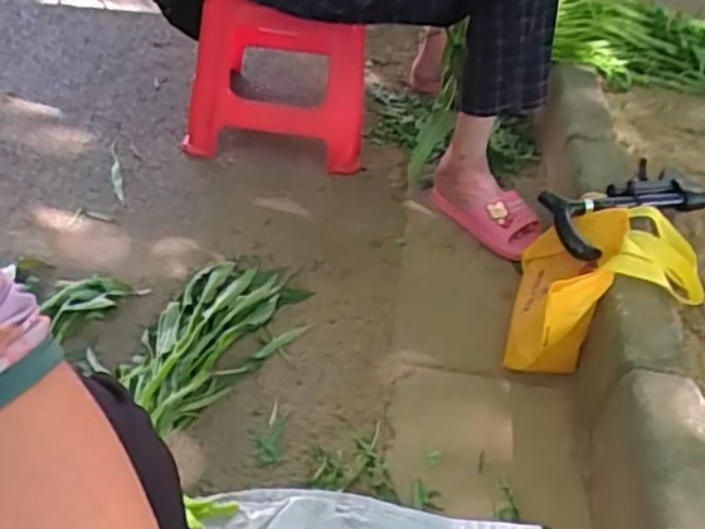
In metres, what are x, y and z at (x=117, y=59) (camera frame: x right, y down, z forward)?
(-0.451, -0.393, 1.408)

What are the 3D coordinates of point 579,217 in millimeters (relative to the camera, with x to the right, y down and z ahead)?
(309, -64, 982)

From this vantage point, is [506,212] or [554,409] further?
[506,212]

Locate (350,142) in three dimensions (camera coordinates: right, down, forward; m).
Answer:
(-0.003, -0.200, 1.200)

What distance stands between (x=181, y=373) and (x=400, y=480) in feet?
0.963

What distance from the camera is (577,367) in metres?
0.956

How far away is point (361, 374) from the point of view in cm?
95.0

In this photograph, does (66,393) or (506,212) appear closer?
(66,393)

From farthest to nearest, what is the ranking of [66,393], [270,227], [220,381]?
[270,227]
[220,381]
[66,393]

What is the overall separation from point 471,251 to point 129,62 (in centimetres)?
77.6

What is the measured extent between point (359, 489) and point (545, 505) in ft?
0.710

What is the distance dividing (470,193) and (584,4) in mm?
512

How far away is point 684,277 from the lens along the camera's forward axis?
3.065ft

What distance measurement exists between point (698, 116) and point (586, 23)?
0.274m

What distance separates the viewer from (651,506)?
700 mm

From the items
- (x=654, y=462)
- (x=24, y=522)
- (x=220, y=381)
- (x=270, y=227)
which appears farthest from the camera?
(x=270, y=227)

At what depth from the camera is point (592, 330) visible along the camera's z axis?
0.934m

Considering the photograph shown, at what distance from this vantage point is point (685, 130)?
128.1 centimetres

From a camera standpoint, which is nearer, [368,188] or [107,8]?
[368,188]

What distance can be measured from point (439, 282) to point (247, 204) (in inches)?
13.34

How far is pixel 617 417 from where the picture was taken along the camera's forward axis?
822 millimetres

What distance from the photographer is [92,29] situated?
4.801 feet

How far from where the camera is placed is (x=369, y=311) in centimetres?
103.4
